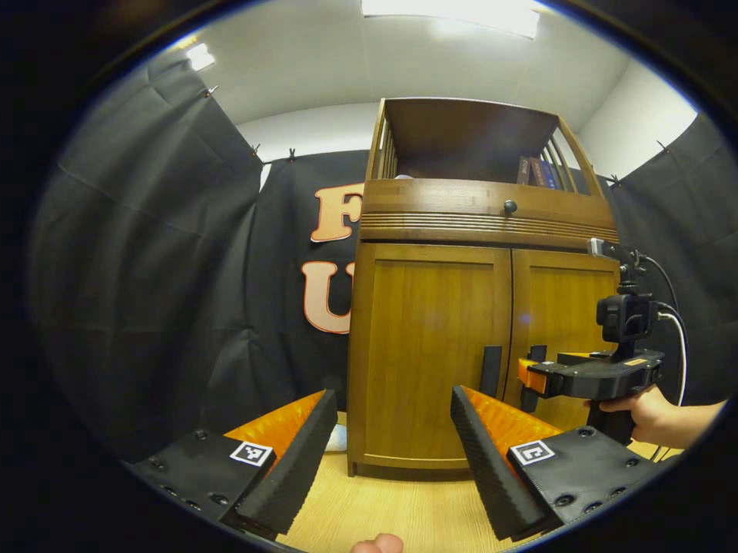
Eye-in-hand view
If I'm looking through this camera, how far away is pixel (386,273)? 42.8 cm
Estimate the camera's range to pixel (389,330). 40.9 cm
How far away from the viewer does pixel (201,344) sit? 74.4 cm
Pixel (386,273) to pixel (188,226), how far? 78.4 cm
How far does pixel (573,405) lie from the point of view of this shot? 27.7 cm
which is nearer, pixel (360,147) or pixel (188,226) Pixel (188,226)
